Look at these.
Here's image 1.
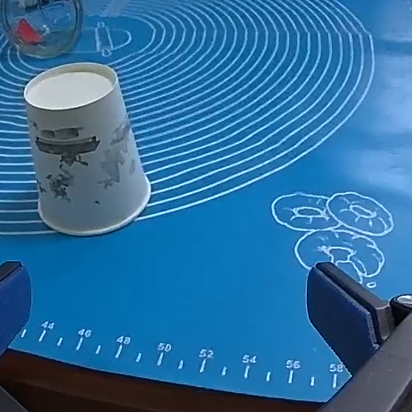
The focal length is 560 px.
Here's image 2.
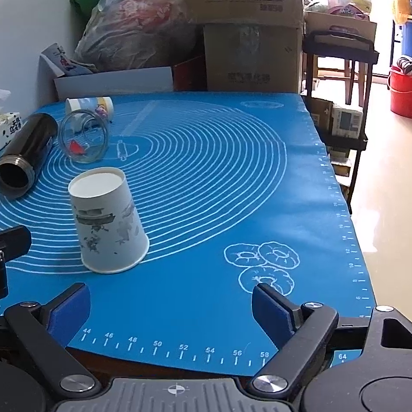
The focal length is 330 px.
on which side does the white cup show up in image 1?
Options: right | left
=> left
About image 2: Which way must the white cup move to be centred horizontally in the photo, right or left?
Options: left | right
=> right
